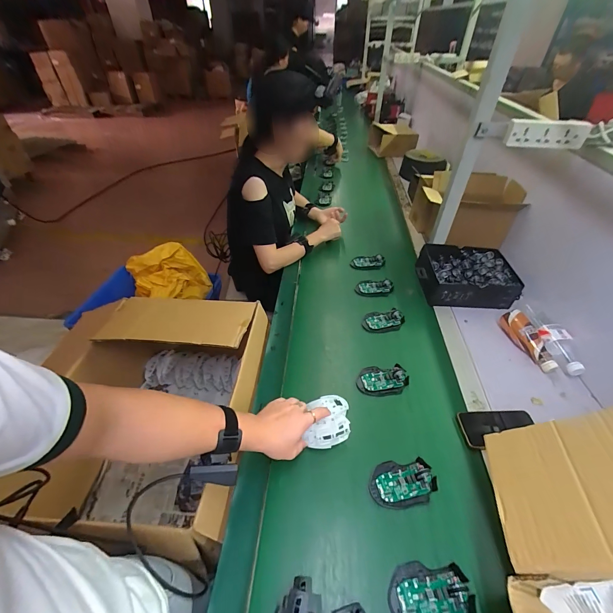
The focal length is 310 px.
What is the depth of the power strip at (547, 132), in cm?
69.3
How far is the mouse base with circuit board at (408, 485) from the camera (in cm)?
54.1
